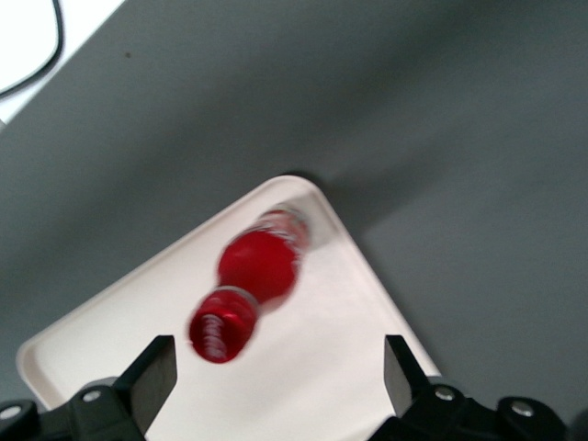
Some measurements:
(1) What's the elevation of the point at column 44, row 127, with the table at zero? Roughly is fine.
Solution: Roughly 0 centimeters
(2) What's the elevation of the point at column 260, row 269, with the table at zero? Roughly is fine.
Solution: Roughly 12 centimeters
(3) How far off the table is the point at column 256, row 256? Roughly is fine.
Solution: Roughly 11 centimeters
